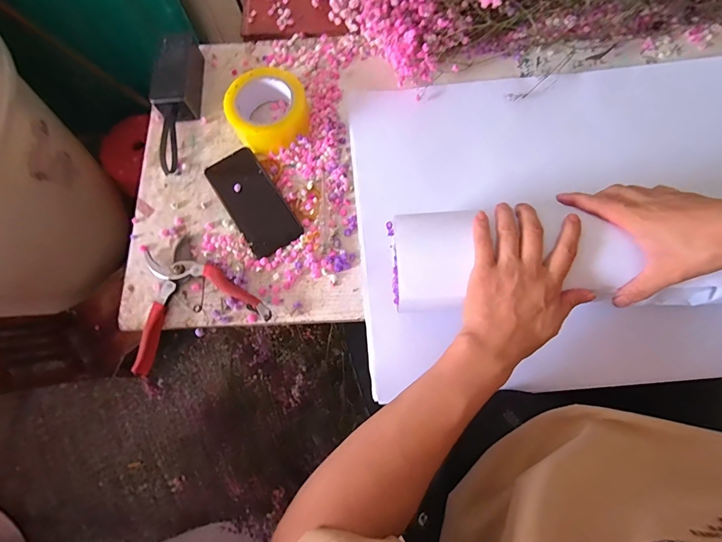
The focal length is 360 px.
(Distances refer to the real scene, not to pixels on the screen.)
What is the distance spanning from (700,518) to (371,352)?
12.15 inches

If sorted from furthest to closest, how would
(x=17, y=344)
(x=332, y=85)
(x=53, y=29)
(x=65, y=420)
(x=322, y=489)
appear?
1. (x=65, y=420)
2. (x=53, y=29)
3. (x=17, y=344)
4. (x=332, y=85)
5. (x=322, y=489)

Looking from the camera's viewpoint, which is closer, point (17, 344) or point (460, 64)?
point (460, 64)

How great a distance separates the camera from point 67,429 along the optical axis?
1003mm

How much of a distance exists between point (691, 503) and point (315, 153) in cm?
52.5

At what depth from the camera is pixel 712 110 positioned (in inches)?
21.16

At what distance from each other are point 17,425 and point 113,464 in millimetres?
328

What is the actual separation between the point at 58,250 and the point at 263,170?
0.736 metres

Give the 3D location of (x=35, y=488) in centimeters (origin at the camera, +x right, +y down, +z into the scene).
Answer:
(-91.9, 61.2, 101.5)

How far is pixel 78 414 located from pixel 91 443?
8.9 centimetres

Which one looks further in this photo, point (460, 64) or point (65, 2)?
point (65, 2)

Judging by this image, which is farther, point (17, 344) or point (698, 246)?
point (17, 344)

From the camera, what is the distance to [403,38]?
522 millimetres

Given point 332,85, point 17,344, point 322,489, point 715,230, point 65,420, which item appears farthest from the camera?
point 65,420

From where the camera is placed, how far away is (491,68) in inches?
22.53

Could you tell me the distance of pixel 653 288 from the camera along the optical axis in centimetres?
35.7

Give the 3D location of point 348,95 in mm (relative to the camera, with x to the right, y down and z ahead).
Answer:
(-19, -274, 564)

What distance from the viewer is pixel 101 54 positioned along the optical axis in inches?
37.01

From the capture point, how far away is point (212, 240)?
503mm

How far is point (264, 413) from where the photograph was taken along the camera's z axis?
881 mm

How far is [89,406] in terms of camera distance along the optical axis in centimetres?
102.7

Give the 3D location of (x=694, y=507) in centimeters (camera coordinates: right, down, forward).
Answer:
(22.0, 15.6, 23.7)

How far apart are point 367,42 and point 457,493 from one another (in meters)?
0.645
